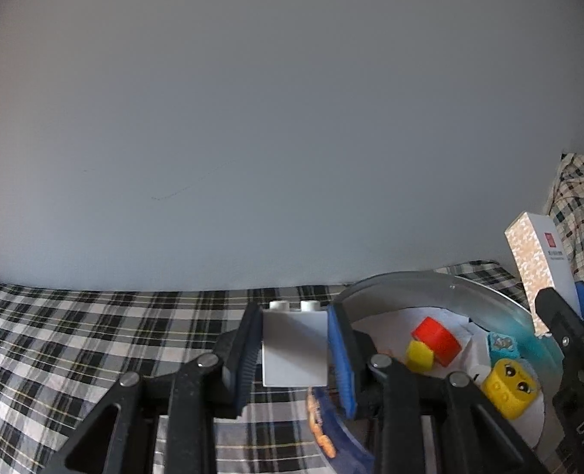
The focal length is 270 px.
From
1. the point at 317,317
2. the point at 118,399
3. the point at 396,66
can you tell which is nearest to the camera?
the point at 118,399

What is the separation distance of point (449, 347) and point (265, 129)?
0.305 meters

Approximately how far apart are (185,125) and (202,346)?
255 millimetres

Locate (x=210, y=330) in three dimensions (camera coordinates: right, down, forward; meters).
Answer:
(-0.095, 0.108, 0.282)

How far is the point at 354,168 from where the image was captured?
0.329 m

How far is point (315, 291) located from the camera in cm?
36.6

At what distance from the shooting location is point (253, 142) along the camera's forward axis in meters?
0.298

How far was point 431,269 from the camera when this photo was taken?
16.56 inches

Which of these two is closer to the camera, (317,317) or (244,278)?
(317,317)

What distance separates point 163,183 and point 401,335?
13.38 inches

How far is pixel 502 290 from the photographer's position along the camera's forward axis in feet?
1.174

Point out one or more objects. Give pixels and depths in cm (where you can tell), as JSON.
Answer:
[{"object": "checked tablecloth", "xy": [65, 338]}, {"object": "small teal cube", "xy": [503, 347], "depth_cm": 19.5}, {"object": "white building brick", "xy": [295, 347], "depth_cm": 11.2}, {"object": "small yellow block", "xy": [419, 355], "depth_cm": 20.4}, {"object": "round metal tray", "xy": [409, 284], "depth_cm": 29.3}, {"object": "red block", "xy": [437, 340], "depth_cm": 20.1}]

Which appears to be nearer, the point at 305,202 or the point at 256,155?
the point at 256,155

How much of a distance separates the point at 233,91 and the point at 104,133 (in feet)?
0.583

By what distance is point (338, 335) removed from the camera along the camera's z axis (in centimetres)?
9.5

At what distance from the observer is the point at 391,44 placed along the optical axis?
0.863ft

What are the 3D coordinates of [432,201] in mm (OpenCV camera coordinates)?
(219, -56, 367)

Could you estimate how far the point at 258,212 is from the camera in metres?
0.332
